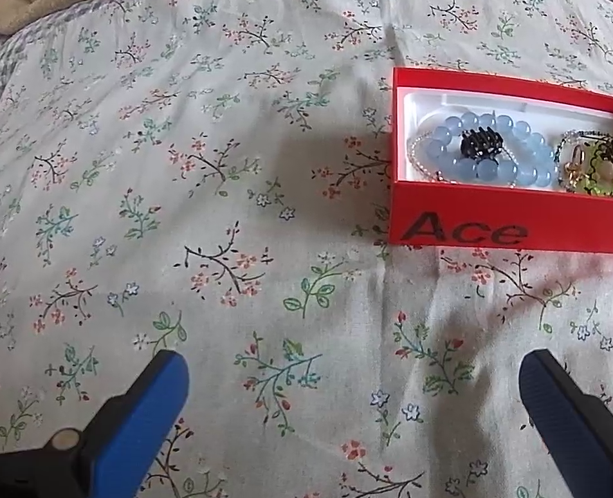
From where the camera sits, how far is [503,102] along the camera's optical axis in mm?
214

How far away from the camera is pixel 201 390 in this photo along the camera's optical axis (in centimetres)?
19.8

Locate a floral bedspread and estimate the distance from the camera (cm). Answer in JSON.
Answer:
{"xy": [253, 237], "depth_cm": 24.0}

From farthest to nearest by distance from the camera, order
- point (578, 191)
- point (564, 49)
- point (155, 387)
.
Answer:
point (564, 49) → point (578, 191) → point (155, 387)

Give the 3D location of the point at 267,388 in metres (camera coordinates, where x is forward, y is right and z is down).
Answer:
(0.195, -0.021, 0.071)

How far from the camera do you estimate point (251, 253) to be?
23.5 centimetres

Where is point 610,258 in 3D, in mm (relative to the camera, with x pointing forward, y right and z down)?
(195, 190, 7)

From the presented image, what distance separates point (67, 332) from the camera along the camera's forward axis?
8.57 inches

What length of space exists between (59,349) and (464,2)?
1.585 ft

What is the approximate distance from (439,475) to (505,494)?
3.5 centimetres

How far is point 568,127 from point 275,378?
234 mm

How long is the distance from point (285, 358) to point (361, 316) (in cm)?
4.6

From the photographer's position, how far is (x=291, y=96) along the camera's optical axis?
0.976 feet

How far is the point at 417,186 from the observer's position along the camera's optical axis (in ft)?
0.574

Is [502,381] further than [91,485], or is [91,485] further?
[502,381]

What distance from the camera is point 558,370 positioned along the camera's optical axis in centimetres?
8.7

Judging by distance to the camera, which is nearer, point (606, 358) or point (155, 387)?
point (155, 387)

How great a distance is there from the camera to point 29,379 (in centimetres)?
20.4
